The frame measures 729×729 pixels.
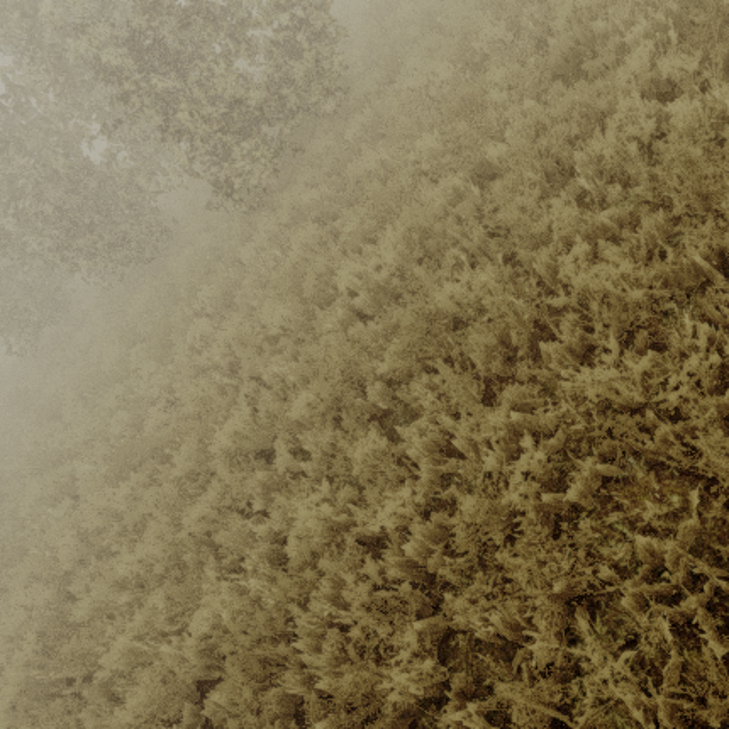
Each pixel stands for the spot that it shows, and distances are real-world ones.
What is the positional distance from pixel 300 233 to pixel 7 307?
10.8m

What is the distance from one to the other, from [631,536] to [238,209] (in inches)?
346

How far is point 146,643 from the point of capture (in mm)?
5799

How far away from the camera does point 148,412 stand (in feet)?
30.3

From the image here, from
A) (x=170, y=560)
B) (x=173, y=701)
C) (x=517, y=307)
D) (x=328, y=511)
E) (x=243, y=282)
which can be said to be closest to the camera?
(x=517, y=307)

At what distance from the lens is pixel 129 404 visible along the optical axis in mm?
9878

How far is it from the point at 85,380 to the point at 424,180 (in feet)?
27.4

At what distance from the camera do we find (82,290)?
57.9 feet

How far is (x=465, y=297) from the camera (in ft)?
16.9

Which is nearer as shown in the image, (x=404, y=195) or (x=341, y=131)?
(x=404, y=195)

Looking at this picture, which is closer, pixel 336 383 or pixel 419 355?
pixel 419 355

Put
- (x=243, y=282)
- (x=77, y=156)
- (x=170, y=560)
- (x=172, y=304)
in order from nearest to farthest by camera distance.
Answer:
(x=170, y=560) < (x=243, y=282) < (x=172, y=304) < (x=77, y=156)

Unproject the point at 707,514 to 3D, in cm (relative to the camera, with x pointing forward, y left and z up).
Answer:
(298, -200, -87)

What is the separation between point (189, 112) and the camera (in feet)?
27.5

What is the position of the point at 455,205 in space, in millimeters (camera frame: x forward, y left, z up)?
(6260, -1086, 1872)

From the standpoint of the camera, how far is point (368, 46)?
10722 millimetres

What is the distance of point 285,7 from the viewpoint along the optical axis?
8887mm

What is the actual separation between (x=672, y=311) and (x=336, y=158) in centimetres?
671

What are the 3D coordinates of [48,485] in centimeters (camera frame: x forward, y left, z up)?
(980, 525, -202)

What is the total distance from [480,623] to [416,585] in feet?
3.10

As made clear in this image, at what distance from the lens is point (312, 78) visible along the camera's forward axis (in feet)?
30.5

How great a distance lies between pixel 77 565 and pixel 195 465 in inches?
108
